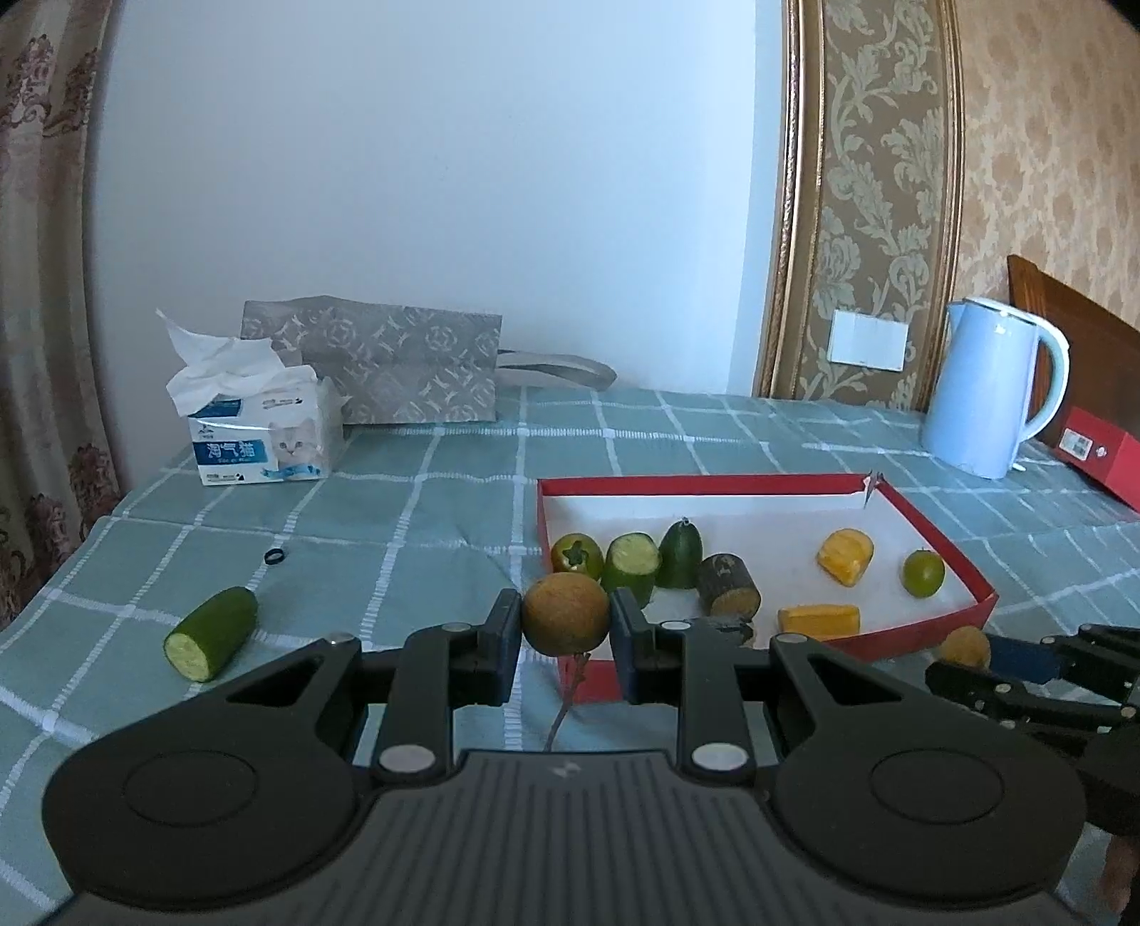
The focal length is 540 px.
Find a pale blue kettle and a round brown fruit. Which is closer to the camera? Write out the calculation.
Pale blue kettle: at (991, 396), depth ≈ 53.8 cm
Round brown fruit: at (567, 613), depth ≈ 13.2 cm
Compare the depths: 13.2 < 53.8
Closer to the camera: round brown fruit
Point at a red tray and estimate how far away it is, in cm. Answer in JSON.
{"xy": [881, 584], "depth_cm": 35.3}
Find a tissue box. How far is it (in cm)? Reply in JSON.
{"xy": [261, 435], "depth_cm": 40.9}
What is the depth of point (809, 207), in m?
0.696
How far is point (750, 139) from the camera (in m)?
0.733
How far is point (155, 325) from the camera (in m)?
0.756
